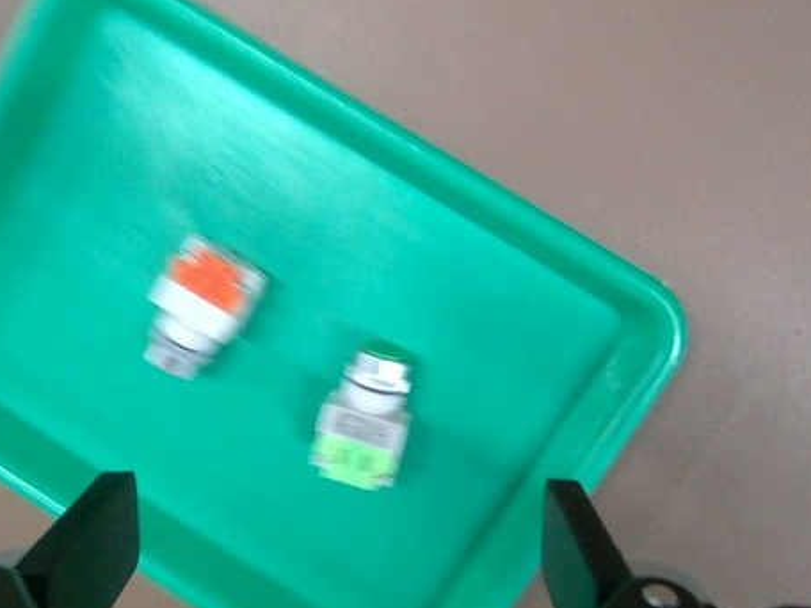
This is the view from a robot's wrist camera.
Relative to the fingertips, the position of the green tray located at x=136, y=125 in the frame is higher.
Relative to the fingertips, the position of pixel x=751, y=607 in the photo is lower.
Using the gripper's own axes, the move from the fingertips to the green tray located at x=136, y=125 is 11.1 cm to the left, 11.2 cm up and 18.2 cm forward.
